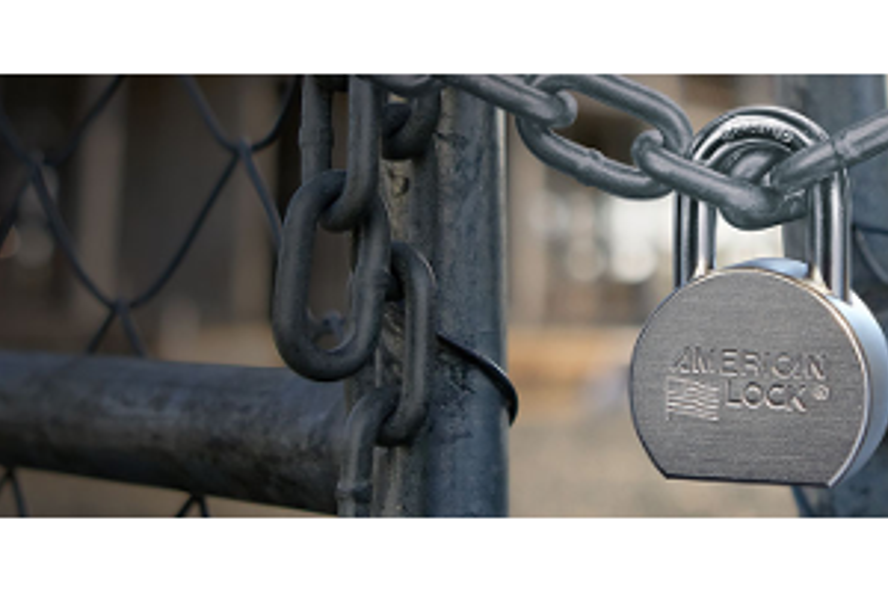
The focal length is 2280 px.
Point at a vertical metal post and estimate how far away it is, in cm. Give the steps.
Position in the image: (874, 294)
Opposite edges: (845, 75), (880, 516)
Apparent size = √((880 - 845)² + (516 - 75)²) = 442 px
Physical size ≈ 13.7 cm
Depth = focal length × physical size / apparent size = 2280 × 13.7 / 442 = 70.7 cm
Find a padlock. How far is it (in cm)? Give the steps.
Position in the image: (762, 341)
Opposite edges: (759, 111), (762, 481)
Apparent size = √((762 - 759)² + (481 - 111)²) = 370 px
Physical size ≈ 8.3 cm
Depth = focal length × physical size / apparent size = 2280 × 8.3 / 370 = 51.1 cm
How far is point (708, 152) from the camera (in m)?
0.49
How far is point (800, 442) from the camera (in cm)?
51.1
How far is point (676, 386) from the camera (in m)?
0.52
